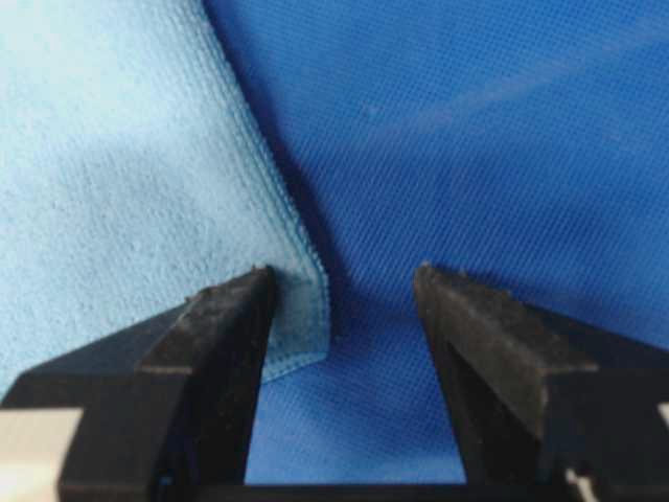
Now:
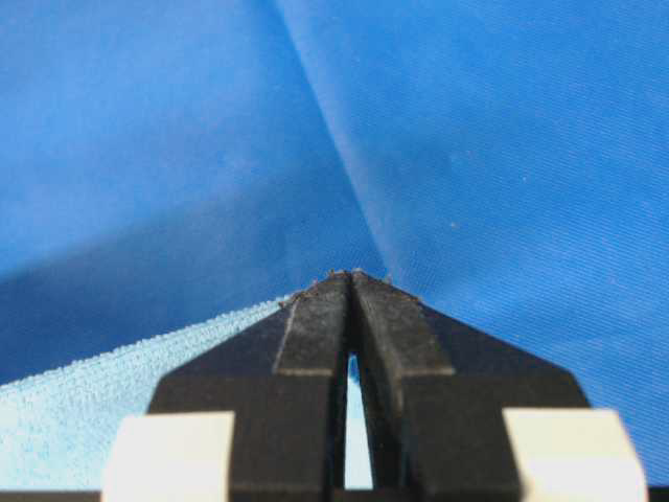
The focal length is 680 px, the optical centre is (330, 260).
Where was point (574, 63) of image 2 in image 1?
out of view
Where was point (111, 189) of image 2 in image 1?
out of view
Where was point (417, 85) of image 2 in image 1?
out of view
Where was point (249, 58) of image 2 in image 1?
out of view
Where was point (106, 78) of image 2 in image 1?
out of view
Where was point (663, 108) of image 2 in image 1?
out of view
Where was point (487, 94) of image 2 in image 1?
out of view
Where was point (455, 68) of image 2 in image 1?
out of view
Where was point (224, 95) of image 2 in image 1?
out of view
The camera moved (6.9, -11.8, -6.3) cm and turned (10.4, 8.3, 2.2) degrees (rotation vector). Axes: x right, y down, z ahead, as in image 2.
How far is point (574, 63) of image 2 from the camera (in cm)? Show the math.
Same point in image 1: out of view, so can't triangulate
Depth by eye ~ 26.6 cm
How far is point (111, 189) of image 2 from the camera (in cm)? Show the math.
Same point in image 1: out of view, so can't triangulate
Depth by eye ~ 25.5 cm
